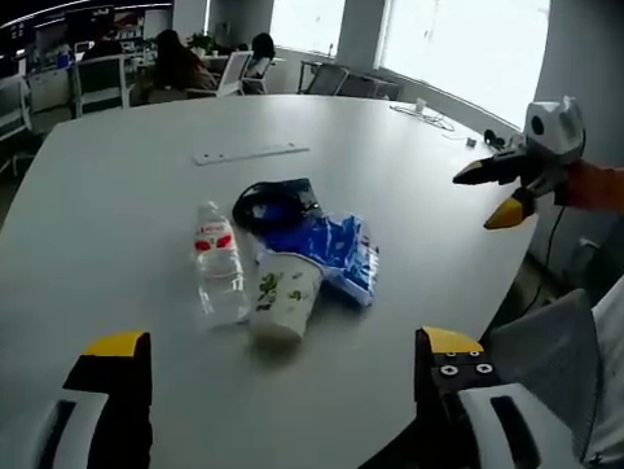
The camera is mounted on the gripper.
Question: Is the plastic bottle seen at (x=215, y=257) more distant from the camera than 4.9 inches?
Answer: Yes.

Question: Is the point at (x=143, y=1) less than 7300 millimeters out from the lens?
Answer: Yes.

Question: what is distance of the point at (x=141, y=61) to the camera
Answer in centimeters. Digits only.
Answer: 214.6

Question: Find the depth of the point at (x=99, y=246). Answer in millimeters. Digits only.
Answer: 308

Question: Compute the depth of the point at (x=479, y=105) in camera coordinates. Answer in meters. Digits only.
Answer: 1.935

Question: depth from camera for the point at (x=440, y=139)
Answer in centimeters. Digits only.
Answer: 111.8

